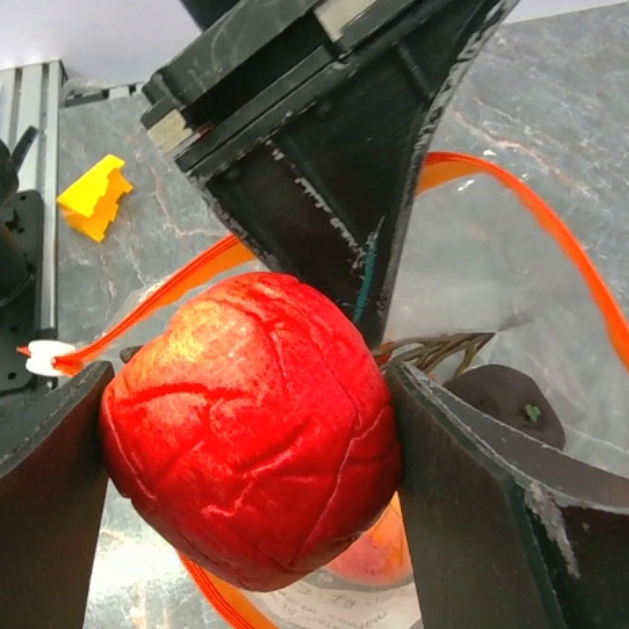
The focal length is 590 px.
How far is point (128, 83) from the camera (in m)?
0.677
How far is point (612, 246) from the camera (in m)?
0.445
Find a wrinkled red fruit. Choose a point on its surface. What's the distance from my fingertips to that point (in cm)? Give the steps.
Where the fingertips would meet: at (253, 372), depth ≈ 15.0 cm
Wrinkled red fruit: at (252, 439), depth ≈ 10.8 cm
Ahead = object depth − fingertip depth = 10.8 − 15.0 = -4.2 cm
Right of the fingertips ≈ 0.0 cm
Down from the fingertips ≈ 0.8 cm
Total distance = √(ahead² + right² + down²) = √((-4.2)² + 0.0² + 0.8²) = 4.3 cm
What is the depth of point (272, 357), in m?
0.114
